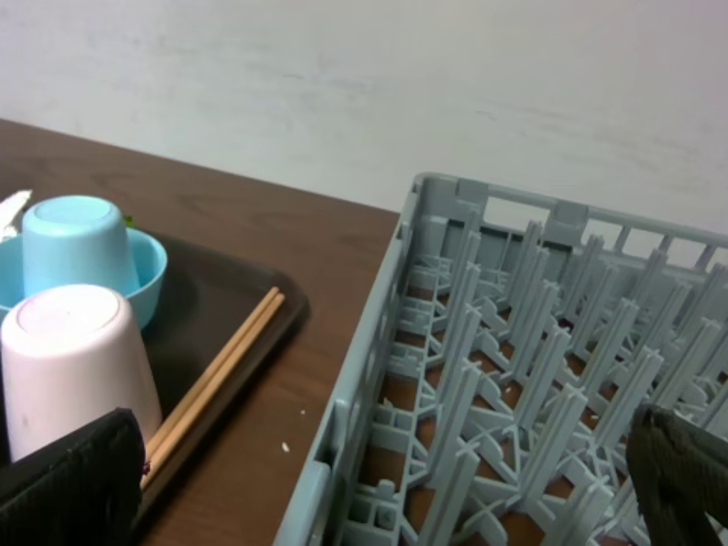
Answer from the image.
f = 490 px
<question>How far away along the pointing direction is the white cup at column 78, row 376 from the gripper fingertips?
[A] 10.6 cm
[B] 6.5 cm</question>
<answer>A</answer>
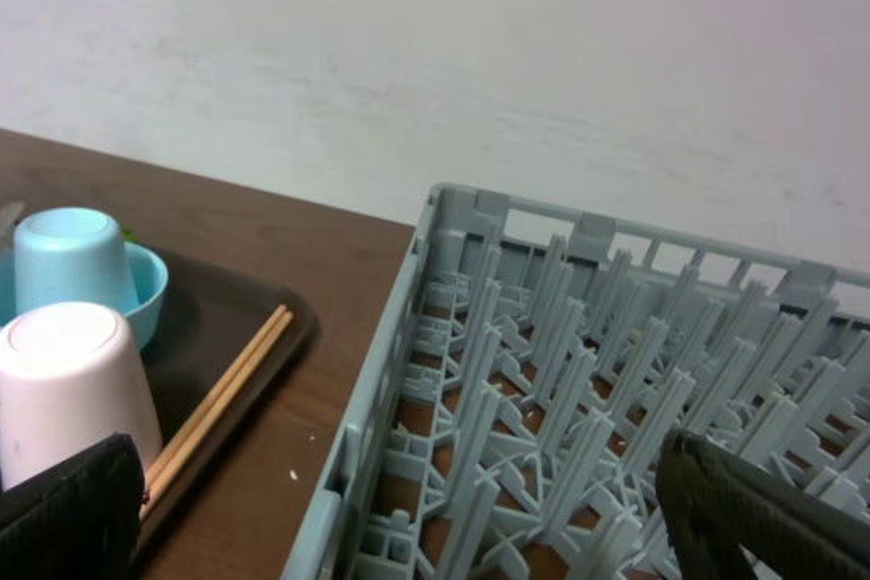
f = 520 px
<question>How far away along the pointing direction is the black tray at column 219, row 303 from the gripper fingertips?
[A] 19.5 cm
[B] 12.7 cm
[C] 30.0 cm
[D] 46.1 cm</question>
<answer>C</answer>
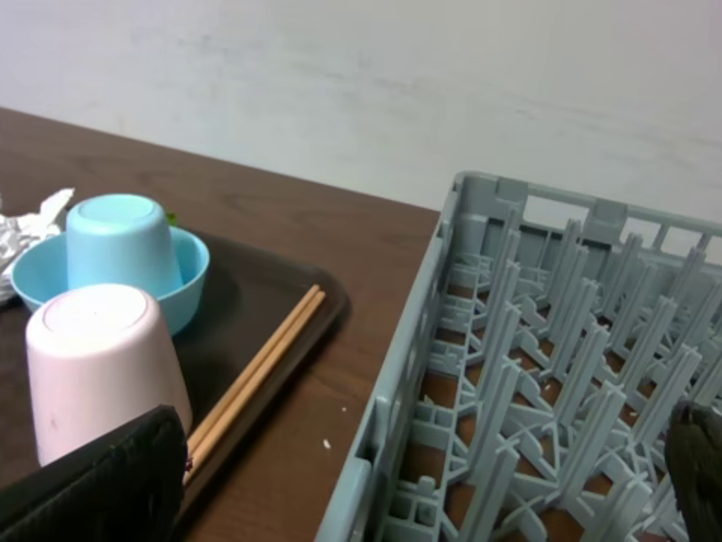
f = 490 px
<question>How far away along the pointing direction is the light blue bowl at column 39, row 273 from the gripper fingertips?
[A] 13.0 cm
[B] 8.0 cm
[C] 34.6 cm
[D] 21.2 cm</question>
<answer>D</answer>
